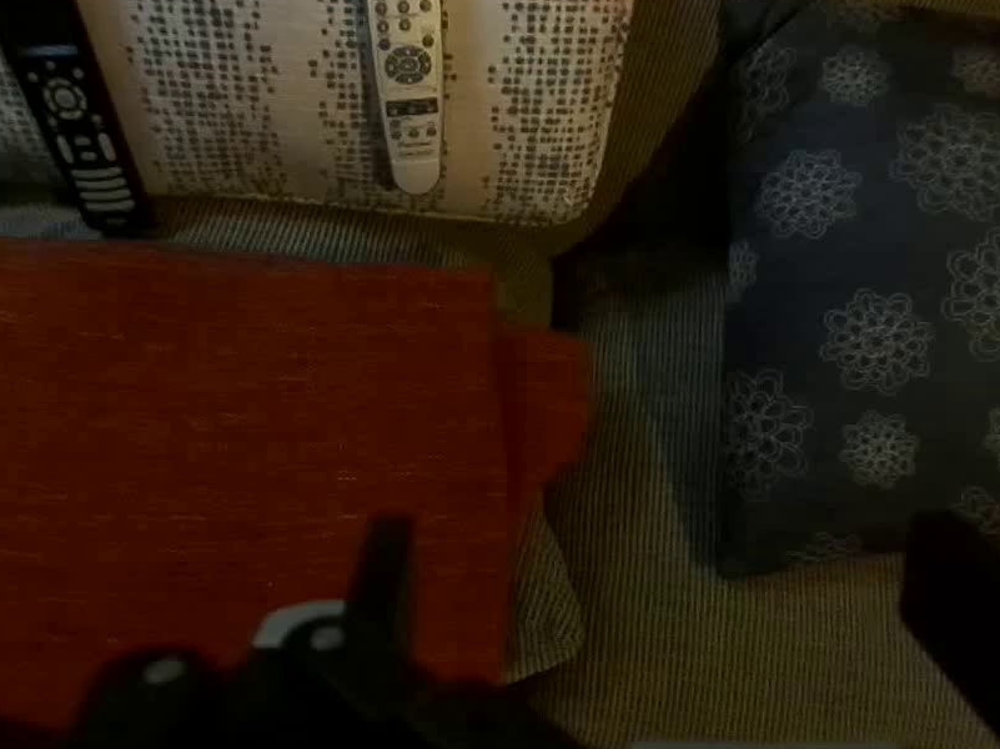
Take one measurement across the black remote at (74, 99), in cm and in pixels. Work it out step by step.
Real size ≈ 5.3 cm
Endpoints: (35, 117), (104, 86)
Apparent size = √((104 - 35)² + (117 - 86)²) = 76 px
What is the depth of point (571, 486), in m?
0.737
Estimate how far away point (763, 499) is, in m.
0.666
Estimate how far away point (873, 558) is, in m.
0.707
